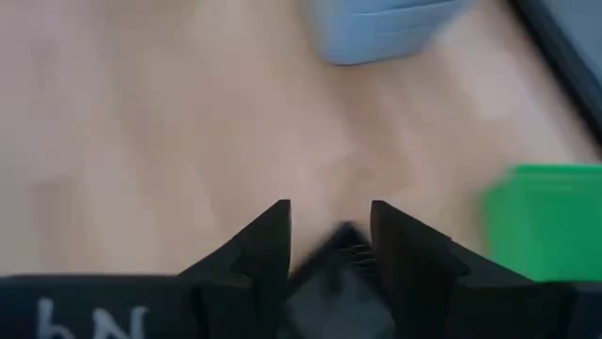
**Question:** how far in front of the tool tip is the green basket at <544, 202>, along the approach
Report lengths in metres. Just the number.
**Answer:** 0.150

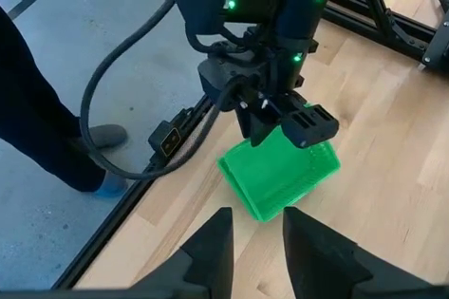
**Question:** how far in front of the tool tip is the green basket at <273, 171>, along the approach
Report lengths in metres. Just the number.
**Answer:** 0.365

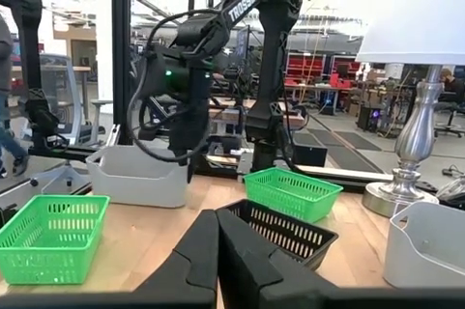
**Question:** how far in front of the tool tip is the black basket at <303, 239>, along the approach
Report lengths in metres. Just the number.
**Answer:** 0.280

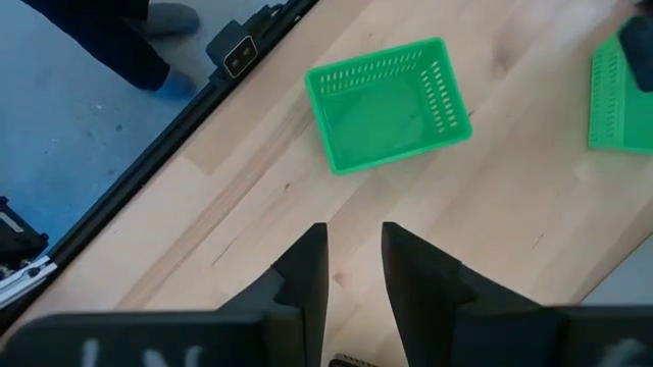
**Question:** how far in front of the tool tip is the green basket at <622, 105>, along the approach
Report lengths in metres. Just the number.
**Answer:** 0.287

